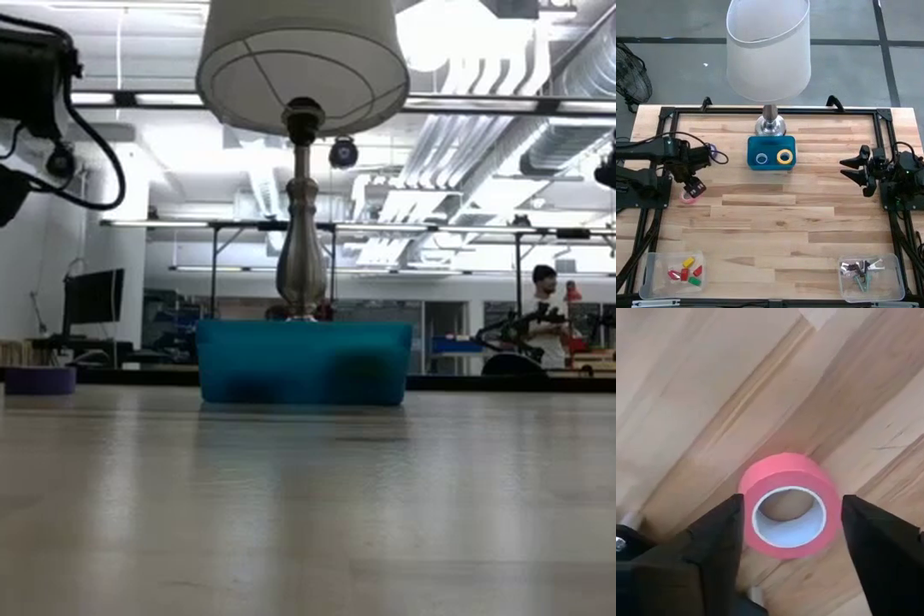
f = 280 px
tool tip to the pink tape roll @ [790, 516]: 79mm
